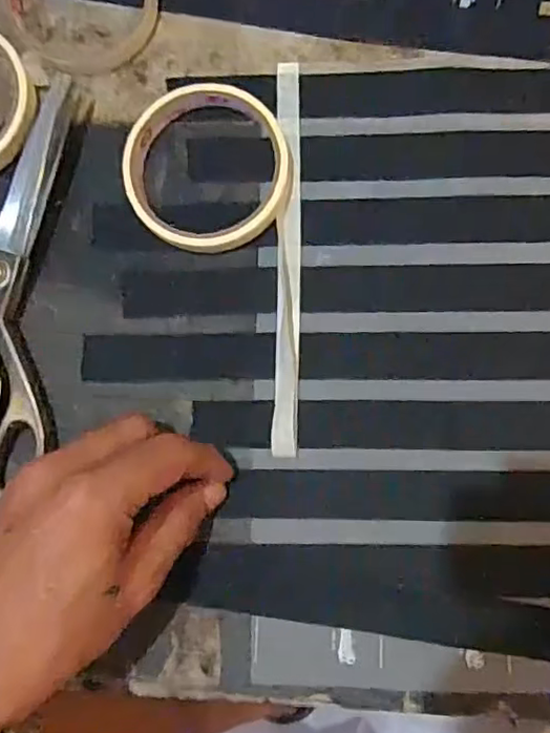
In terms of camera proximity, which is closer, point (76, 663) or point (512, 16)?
point (76, 663)

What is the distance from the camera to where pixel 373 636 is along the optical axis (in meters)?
0.30

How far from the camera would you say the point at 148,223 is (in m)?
0.35

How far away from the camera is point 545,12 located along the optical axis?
342mm

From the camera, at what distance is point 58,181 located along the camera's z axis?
362 millimetres

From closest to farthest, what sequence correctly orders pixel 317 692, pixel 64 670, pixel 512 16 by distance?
pixel 64 670 → pixel 317 692 → pixel 512 16

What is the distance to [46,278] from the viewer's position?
0.36 metres

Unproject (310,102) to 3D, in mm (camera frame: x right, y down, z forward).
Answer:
(21, -144, 357)

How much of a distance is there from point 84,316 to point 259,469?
127mm

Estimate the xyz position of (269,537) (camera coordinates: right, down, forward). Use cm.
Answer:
(-0.2, 8.9, 32.5)

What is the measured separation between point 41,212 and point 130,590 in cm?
20.7

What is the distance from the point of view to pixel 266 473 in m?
0.33

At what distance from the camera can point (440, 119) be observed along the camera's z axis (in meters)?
0.35

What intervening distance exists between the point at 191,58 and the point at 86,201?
10.0 cm

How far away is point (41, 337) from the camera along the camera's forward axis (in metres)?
0.36

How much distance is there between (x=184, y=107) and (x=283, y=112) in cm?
5.4

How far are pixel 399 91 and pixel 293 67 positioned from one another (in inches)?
2.36

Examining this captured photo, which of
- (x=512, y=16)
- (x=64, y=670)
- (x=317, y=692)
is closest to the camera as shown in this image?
(x=64, y=670)

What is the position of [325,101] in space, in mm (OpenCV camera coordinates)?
(30, -145, 357)

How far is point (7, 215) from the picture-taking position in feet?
1.19

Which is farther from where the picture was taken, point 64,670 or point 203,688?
point 203,688

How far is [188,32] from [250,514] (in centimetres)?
27.0

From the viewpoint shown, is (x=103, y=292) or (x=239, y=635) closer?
(x=239, y=635)
